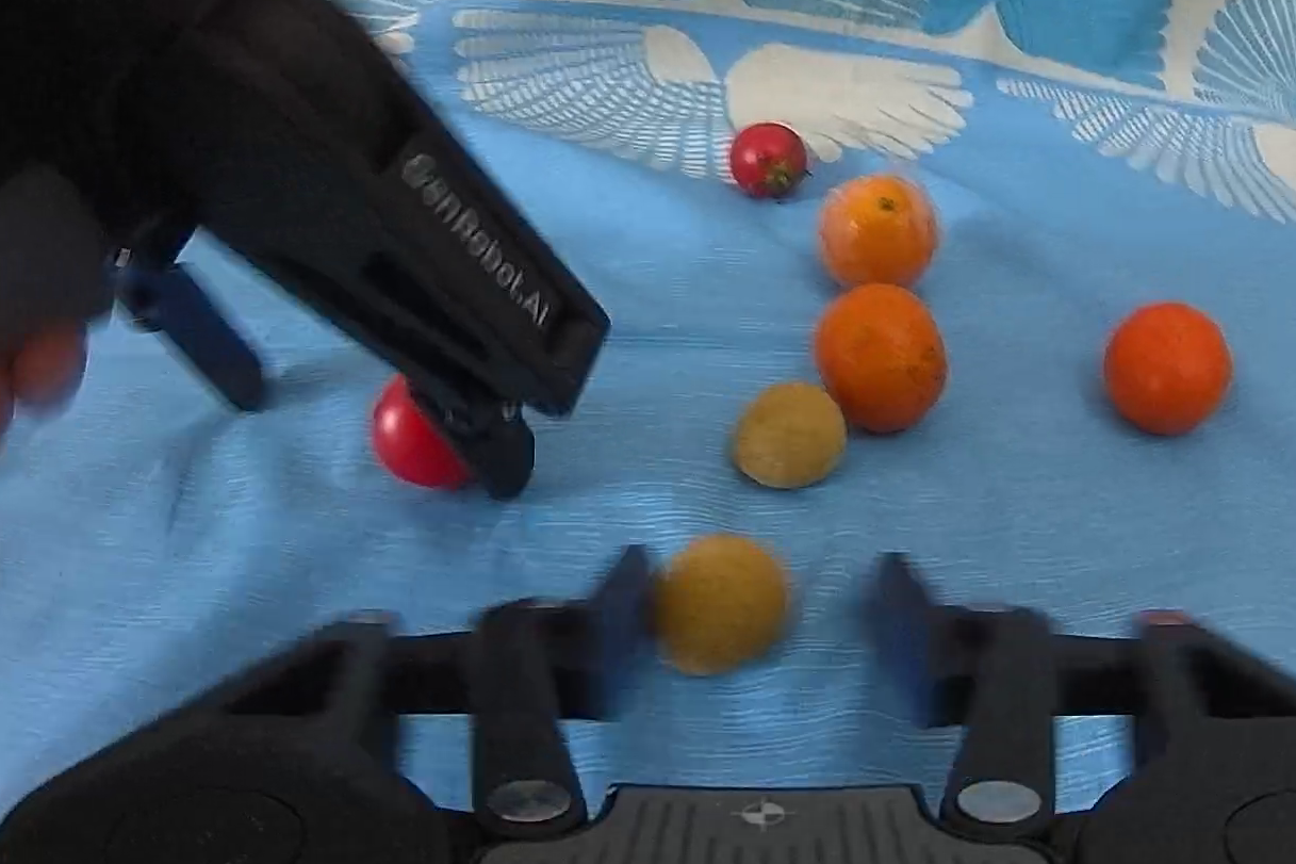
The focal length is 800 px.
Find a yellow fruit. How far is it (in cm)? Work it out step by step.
Location: (722, 604)
Edges: (723, 534), (723, 673)
Size in the image = 673 - 534 = 139 px
Real size ≈ 2.6 cm
Depth = focal length · real size / size in the image = 800 · 2.6 / 139 = 15.0 cm
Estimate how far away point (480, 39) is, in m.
0.356
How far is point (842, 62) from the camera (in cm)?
38.8
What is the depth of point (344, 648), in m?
0.079
